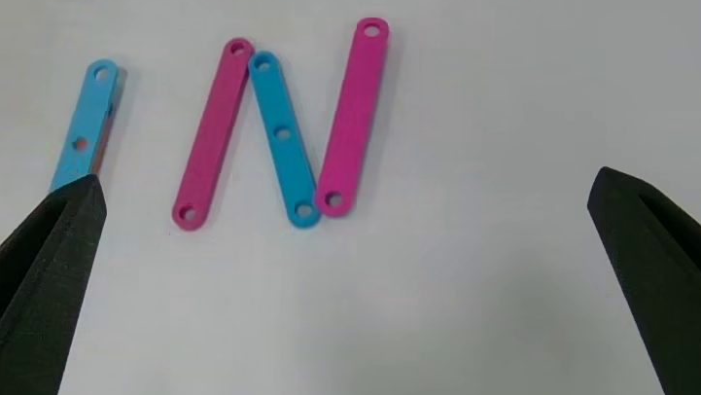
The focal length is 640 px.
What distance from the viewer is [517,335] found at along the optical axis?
30.5cm

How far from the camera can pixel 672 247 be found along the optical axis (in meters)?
0.103

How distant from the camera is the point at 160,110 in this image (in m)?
0.377

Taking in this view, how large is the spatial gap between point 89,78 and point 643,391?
0.341 m

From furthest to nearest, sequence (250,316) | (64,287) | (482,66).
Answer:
(482,66), (250,316), (64,287)

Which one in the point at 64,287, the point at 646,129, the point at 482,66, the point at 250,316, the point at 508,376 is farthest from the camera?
the point at 482,66

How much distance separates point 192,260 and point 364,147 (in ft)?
0.361

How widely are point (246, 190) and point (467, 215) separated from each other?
4.71 inches

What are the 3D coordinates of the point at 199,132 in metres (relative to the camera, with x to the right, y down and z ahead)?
(-0.087, -0.037, 0.359)

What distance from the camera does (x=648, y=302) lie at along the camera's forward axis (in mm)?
108

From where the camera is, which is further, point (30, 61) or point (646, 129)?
point (30, 61)

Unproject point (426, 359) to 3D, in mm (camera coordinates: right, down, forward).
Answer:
(35, 77, 302)

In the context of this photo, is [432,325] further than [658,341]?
Yes

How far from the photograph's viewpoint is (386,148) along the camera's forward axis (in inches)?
14.00

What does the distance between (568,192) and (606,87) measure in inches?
2.81

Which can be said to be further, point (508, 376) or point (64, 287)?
point (508, 376)

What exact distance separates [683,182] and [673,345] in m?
0.266

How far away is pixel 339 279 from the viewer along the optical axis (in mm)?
322

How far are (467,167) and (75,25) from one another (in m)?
0.273

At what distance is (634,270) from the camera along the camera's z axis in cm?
11.3

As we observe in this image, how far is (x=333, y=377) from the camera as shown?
30.0 centimetres

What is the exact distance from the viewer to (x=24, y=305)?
0.086 metres

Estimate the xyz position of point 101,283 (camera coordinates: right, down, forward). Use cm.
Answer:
(-13.4, 4.6, 33.0)
